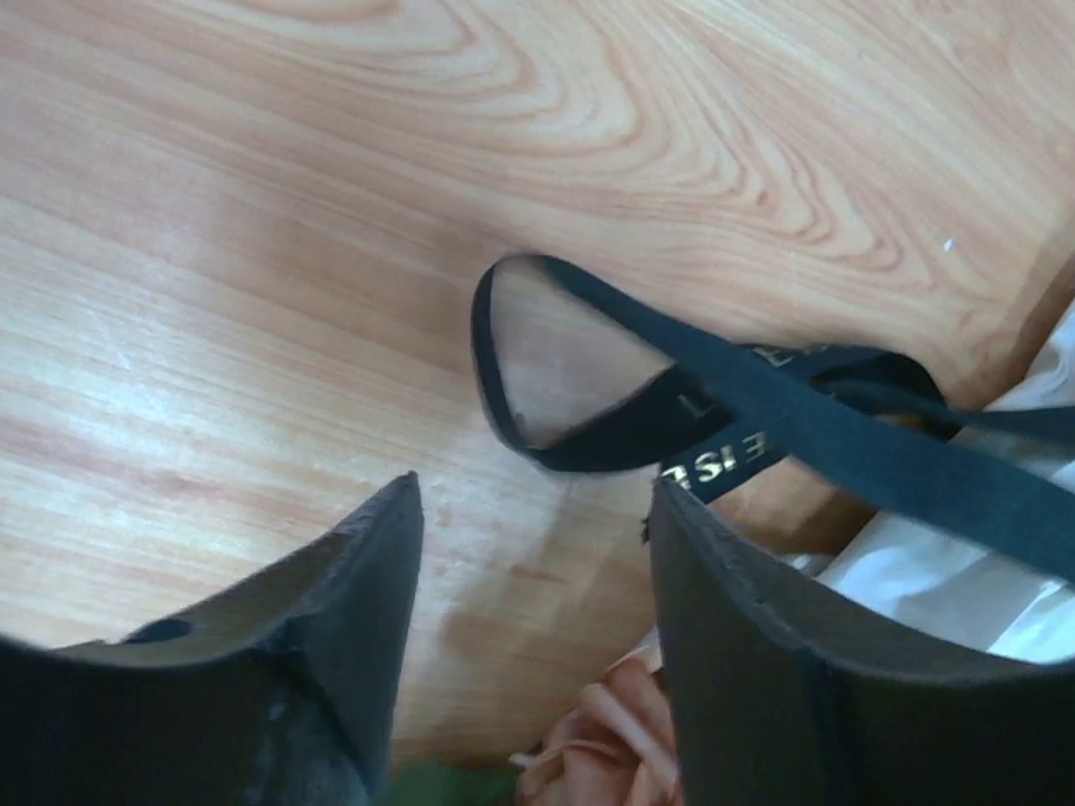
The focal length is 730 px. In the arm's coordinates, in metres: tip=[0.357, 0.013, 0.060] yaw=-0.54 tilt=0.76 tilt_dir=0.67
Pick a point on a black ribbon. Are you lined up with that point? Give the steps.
Black ribbon: pixel (827, 430)
Going straight down, the gripper lands at: (475, 439)
Error right in the image ~ 0.093 m
Error up in the image ~ 0.003 m
Image right, in the arm's axes = (cos(yaw), sin(yaw)) = (cos(-0.54), sin(-0.54)) = (0.858, -0.514)
Image up, in the arm's axes = (-sin(yaw), cos(yaw)) = (0.514, 0.858)
Move = error right * image right + error up * image up = 0.093 * (0.858, -0.514) + 0.003 * (0.514, 0.858) = (0.081, -0.045) m
Goal = tip + move = (0.357, 0.013) + (0.081, -0.045) = (0.438, -0.032) m
Distance to move = sqrt(0.081**2 + (-0.045)**2) = 0.093 m
Lined up (within 0.02 m)? 0.093 >= 0.02, so no
